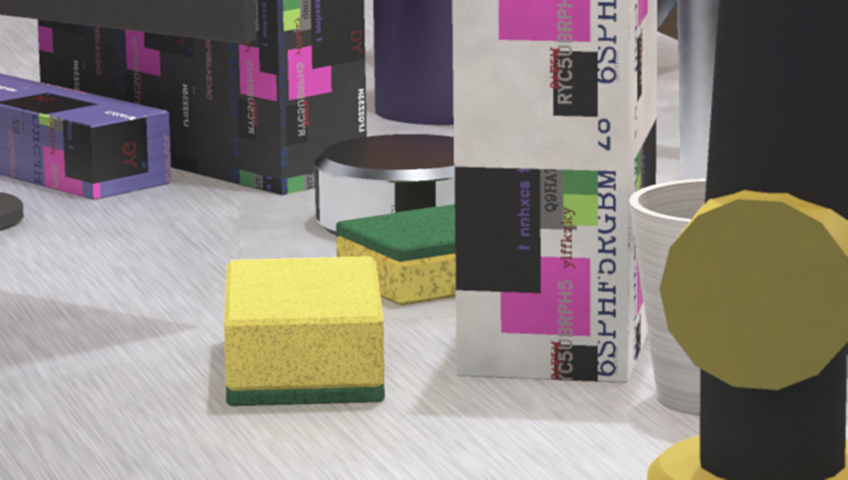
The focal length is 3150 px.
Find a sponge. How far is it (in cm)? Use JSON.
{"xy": [303, 332], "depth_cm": 120.0}
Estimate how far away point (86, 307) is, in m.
1.347
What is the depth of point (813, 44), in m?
0.963
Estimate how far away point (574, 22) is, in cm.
119.6
